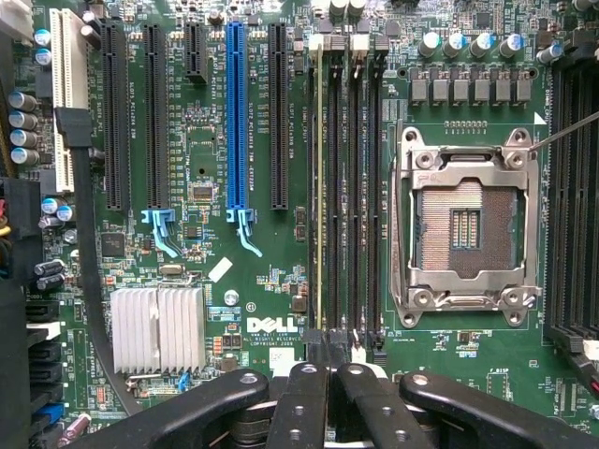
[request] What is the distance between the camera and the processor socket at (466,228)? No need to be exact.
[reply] Around 7 inches.
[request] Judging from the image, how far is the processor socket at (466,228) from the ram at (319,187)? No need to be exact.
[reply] They're about 3 inches apart.
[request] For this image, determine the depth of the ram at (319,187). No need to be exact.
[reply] It's roughly 7 inches from the lens.
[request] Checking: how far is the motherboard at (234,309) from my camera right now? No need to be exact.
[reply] Maybe 8 inches.
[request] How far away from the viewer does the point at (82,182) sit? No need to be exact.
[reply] Maybe 7 inches.
